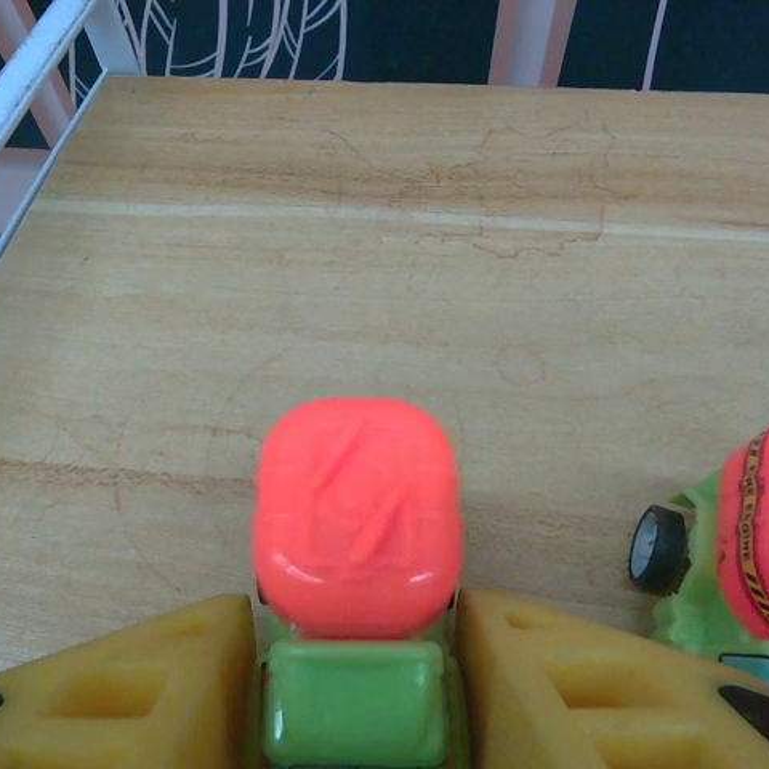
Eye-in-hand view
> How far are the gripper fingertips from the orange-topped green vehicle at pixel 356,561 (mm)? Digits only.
28
